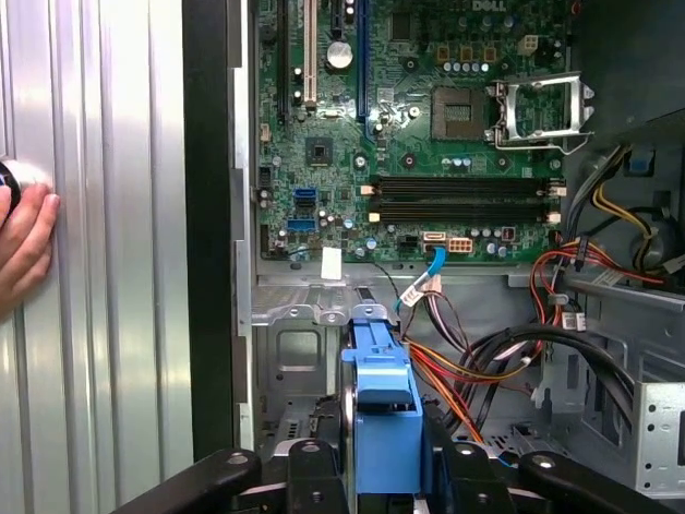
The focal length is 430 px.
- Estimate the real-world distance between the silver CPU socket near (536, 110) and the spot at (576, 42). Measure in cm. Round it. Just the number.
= 6
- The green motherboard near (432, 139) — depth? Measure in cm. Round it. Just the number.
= 34
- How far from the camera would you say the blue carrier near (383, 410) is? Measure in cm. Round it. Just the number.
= 14
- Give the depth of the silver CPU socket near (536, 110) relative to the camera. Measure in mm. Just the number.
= 338
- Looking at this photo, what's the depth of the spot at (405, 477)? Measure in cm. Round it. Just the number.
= 13
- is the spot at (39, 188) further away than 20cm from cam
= yes
